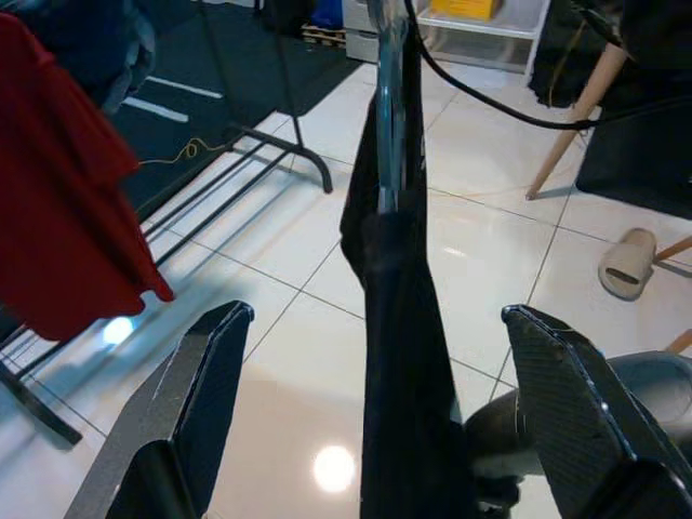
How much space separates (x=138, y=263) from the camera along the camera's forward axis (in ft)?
2.98

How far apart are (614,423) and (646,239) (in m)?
1.44

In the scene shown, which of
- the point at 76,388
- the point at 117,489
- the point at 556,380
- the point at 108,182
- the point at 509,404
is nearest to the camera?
the point at 117,489

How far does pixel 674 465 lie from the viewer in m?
0.06

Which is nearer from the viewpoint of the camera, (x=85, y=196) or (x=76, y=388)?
(x=85, y=196)

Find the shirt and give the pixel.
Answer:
(406,358)

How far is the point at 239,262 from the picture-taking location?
1.29 metres

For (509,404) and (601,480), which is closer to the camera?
(601,480)

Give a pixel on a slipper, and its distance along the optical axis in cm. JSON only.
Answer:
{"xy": [627, 263], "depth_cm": 121.4}

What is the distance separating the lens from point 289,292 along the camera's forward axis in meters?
1.22

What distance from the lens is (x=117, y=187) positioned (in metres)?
0.80

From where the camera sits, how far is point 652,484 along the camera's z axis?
0.07 m

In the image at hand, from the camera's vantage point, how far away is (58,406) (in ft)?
3.35

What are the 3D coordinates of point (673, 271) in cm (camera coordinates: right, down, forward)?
(89.7, 3.6, 120.7)

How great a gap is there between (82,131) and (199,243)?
658 mm

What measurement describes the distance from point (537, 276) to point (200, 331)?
1.27 m

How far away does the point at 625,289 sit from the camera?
117.8 centimetres

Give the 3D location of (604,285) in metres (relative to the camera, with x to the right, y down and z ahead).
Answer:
(0.702, 0.074, 1.199)

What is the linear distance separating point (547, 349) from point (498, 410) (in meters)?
0.41
